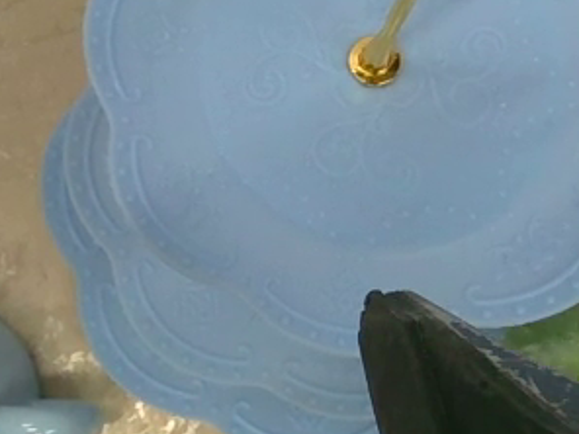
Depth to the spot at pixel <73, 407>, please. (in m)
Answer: 0.365 m
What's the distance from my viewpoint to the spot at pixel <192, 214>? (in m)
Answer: 0.225 m
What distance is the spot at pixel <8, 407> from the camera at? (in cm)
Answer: 35.1 cm
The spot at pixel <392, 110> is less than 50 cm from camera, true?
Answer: Yes
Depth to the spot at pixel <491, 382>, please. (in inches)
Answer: 4.3 in
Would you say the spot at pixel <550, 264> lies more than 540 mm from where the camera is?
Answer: No
